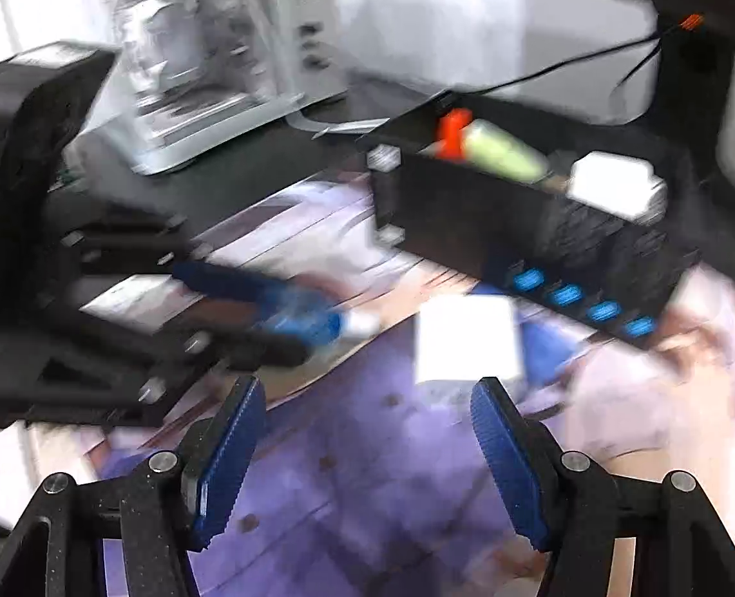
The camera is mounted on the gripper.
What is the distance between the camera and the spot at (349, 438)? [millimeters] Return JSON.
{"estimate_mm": 158}
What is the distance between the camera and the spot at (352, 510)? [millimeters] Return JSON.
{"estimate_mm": 136}
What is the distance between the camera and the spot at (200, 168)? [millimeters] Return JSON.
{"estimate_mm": 363}
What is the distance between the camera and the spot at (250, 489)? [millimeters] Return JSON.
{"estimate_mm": 144}
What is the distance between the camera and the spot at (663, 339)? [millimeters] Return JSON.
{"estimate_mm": 173}
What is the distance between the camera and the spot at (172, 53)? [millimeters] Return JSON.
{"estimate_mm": 337}
